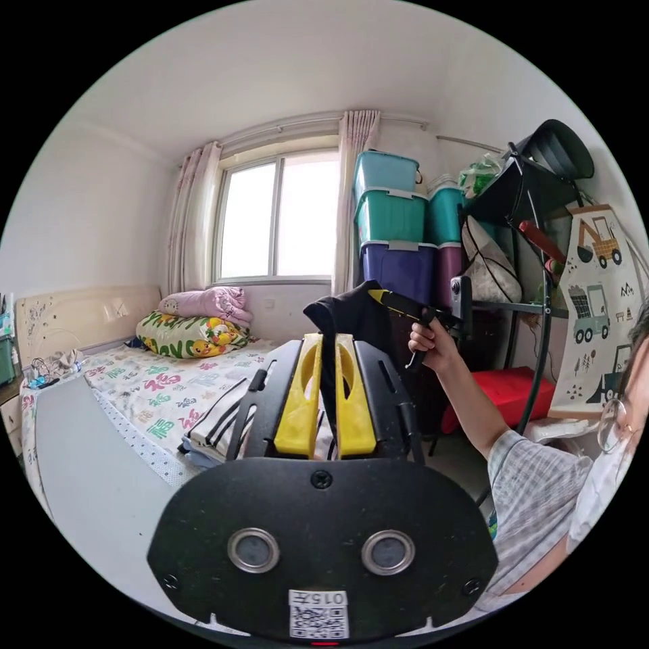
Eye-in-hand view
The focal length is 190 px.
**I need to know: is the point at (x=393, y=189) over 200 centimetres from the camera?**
no

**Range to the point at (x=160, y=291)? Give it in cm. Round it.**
264 centimetres

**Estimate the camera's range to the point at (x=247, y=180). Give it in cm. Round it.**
249 centimetres

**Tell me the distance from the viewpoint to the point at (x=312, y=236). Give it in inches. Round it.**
98 inches

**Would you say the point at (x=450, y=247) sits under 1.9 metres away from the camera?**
yes

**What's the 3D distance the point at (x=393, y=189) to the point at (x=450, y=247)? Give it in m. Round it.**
0.66 metres

